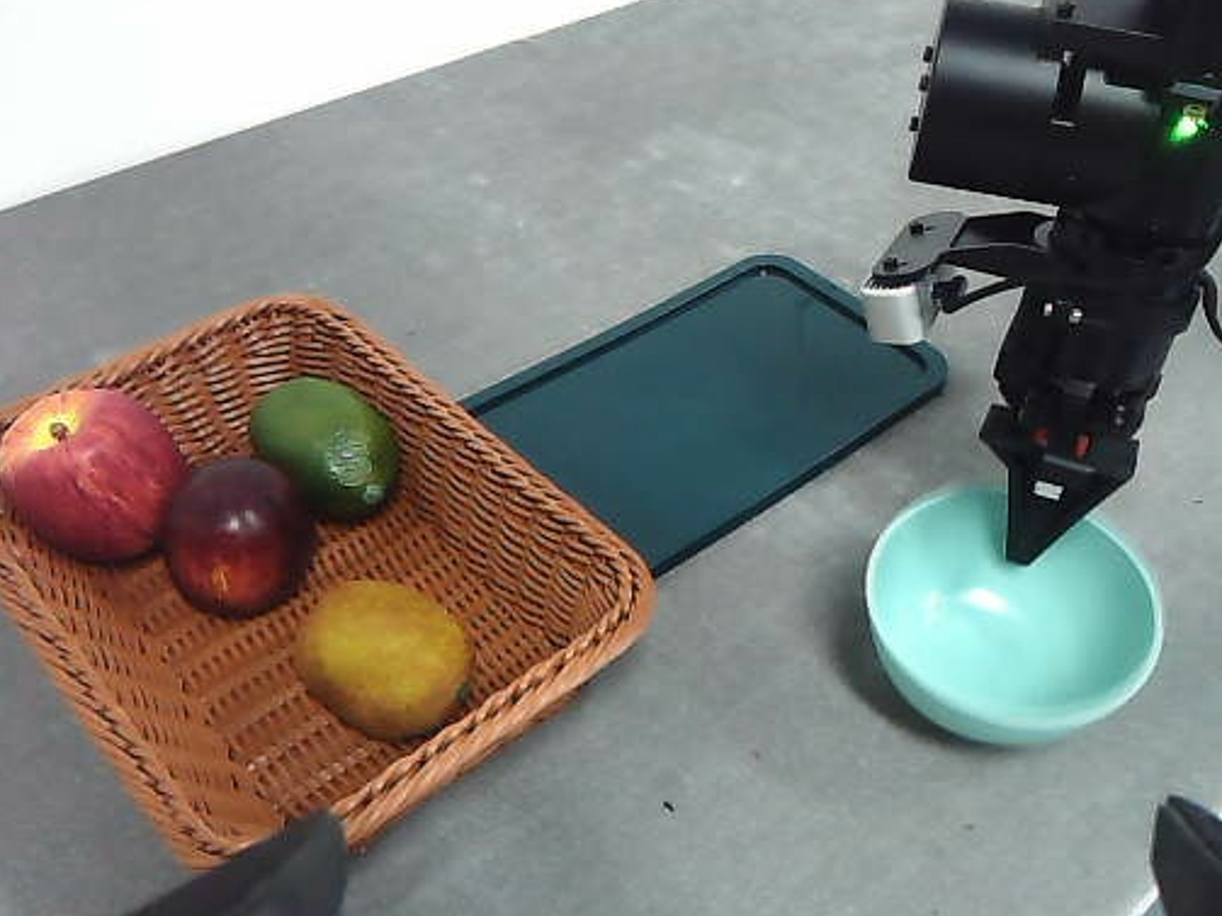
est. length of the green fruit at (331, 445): 75mm
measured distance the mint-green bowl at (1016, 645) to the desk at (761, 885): 163mm
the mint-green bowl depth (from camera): 499mm
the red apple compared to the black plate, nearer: the red apple
